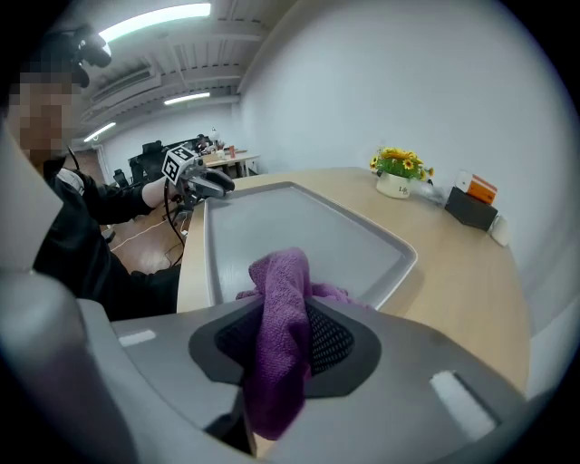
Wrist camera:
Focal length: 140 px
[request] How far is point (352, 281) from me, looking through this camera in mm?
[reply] 147 mm
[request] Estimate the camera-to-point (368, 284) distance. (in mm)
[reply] 142 mm
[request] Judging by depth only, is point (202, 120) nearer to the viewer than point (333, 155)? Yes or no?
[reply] no
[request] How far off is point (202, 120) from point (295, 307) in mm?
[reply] 5317 mm
